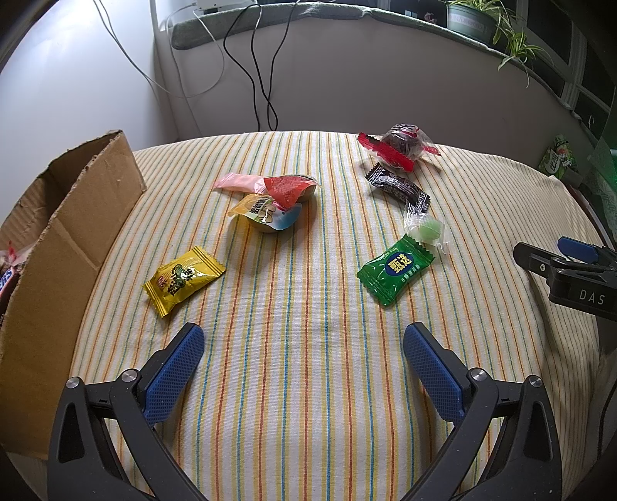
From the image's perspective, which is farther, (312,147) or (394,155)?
(312,147)

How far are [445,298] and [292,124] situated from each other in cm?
52.4

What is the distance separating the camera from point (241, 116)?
0.488 metres

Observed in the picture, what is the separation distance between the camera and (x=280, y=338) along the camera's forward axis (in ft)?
0.354

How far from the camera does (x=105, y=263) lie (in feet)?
0.430

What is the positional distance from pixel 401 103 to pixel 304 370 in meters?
0.576

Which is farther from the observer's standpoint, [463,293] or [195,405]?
[463,293]

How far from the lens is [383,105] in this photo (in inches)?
17.60

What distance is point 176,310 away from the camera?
0.376ft

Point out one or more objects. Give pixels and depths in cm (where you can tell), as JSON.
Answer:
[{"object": "striped tablecloth", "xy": [301, 292], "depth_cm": 12.2}, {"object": "cardboard box", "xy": [73, 215]}, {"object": "pale green candy", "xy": [426, 229], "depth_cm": 13.2}, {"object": "black packet", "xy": [397, 187], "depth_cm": 15.8}, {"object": "green packet", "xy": [395, 269], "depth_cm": 12.3}, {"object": "yellow packet", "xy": [184, 280], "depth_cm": 11.6}]

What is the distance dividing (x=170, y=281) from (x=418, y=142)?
21.6cm

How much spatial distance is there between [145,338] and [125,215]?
0.367 feet

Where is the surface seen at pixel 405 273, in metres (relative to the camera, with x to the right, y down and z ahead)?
(0.055, 0.009, 0.122)

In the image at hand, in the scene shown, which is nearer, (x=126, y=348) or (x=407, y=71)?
(x=126, y=348)

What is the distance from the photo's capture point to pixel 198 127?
0.501 m

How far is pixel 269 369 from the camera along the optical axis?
9.9cm

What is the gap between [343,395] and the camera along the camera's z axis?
91 millimetres

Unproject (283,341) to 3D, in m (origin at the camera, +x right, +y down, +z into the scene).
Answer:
(-0.010, 0.040, 0.107)
